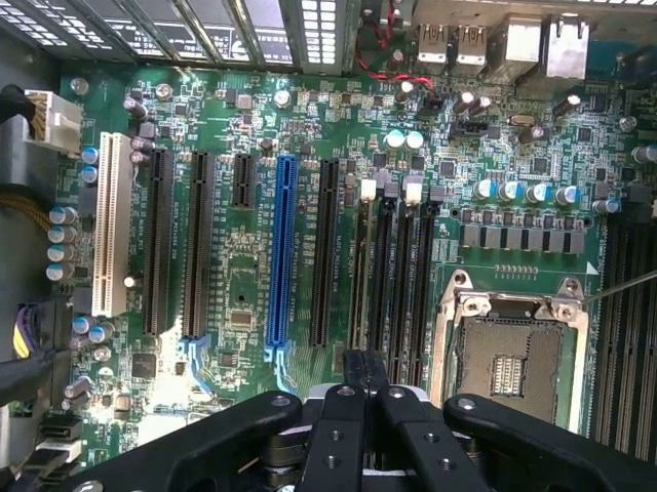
The spot at (21, 285) to the white latches at (366, 190), how far? Don't guess: give none if it isn't shown.
0.166 meters
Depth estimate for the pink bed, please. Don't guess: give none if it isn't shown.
none
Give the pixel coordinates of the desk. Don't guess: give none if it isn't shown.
none
